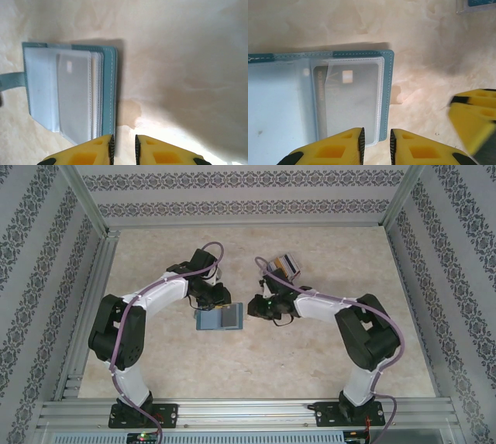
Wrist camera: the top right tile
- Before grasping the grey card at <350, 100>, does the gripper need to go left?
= Yes.
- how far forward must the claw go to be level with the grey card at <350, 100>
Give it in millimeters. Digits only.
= 49
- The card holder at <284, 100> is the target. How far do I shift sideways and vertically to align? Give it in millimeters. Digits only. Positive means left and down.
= [68, -5]
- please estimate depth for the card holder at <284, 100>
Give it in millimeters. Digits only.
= 118
